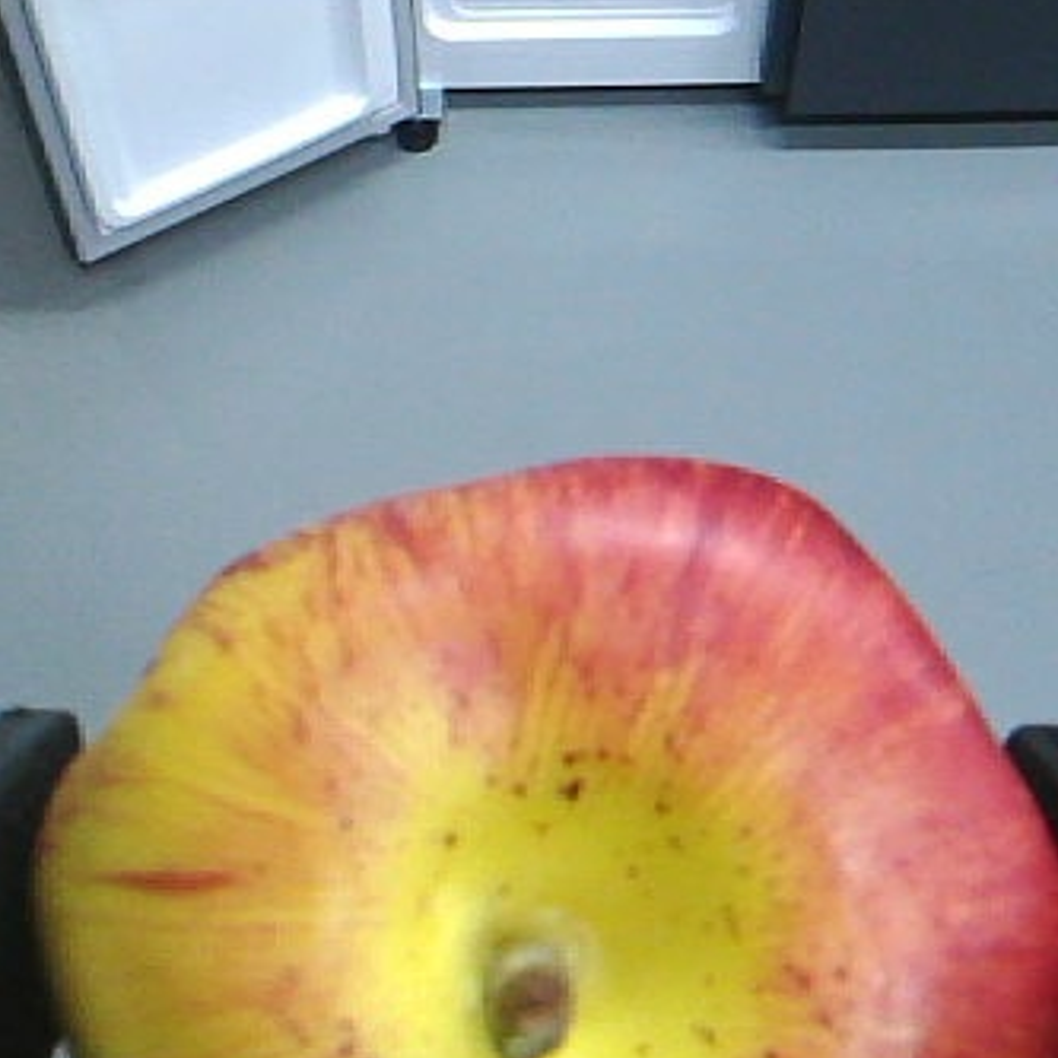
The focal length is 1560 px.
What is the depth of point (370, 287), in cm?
153.1
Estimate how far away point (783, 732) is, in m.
0.102
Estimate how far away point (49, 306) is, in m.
1.519
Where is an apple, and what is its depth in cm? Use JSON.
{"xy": [548, 868], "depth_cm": 10.0}
